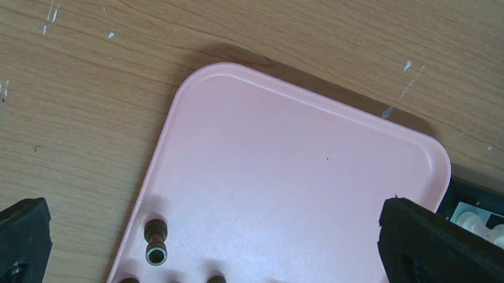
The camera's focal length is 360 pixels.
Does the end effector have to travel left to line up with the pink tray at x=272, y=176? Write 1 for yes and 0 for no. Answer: 0
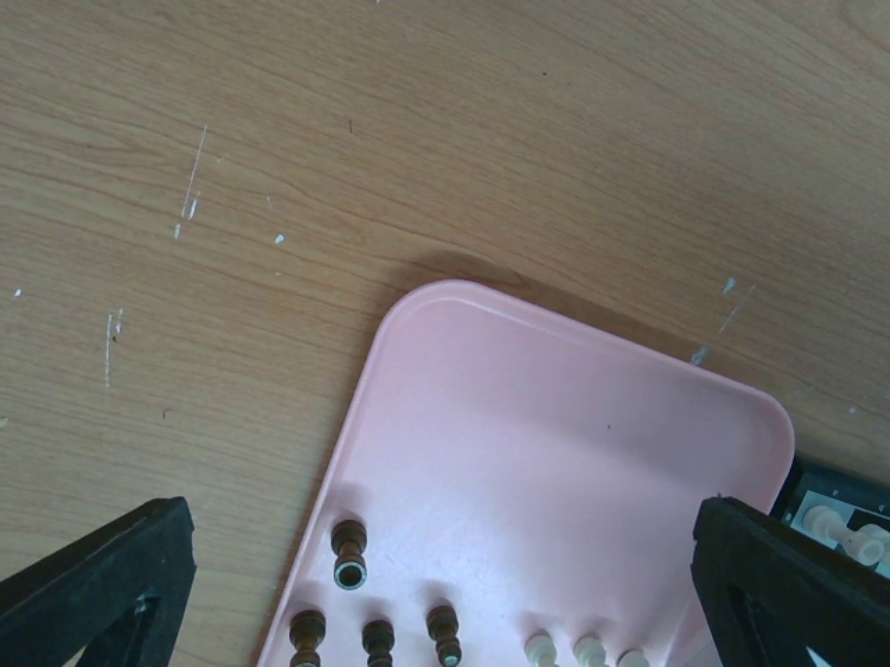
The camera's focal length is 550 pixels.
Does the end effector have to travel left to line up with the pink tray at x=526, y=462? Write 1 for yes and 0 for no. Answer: 0
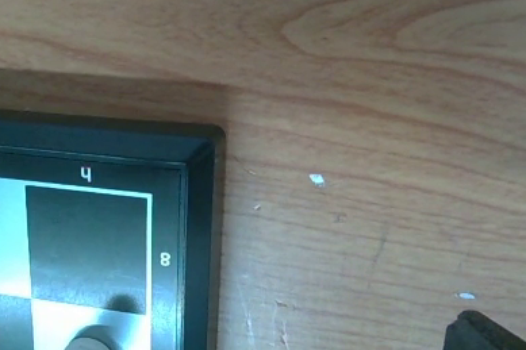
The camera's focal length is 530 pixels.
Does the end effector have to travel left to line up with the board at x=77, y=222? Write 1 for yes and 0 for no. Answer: 1
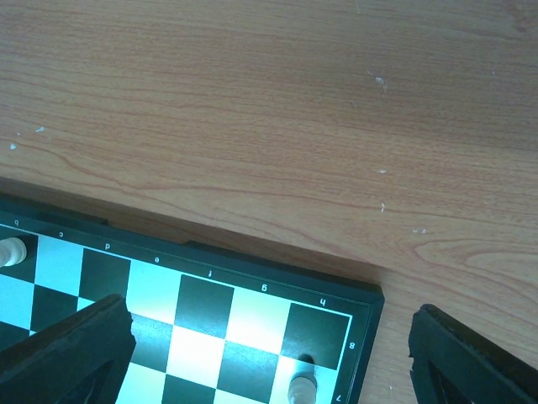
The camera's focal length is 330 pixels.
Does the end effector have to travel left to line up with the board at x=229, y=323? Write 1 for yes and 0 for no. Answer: 1
